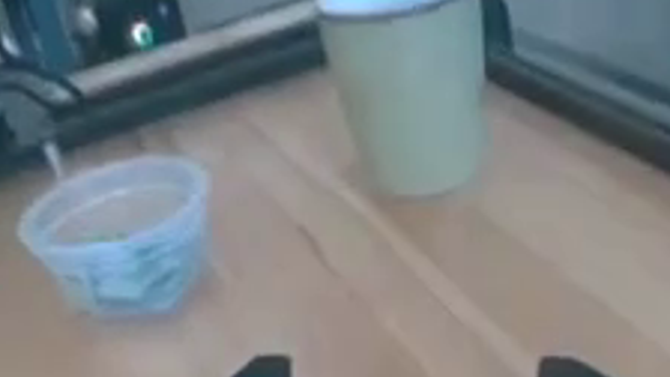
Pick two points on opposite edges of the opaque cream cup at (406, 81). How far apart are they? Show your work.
Physical span ≈ 8.3 cm
Endpoints: (343, 102), (485, 55)
Apparent span = √((485 - 343)² + (102 - 55)²) = 150 px
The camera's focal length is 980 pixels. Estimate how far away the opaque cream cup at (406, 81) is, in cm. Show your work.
Distance from the camera = focal length · physical span / apparent span = 980 · 8.3 / 150 = 54.2 cm
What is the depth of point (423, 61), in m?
0.52
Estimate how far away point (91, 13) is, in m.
2.90
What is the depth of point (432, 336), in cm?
45.9
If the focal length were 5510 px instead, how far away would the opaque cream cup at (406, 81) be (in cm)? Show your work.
Distance from the camera = focal length · physical span / apparent span = 5510 · 8.3 / 150 = 304.9 cm
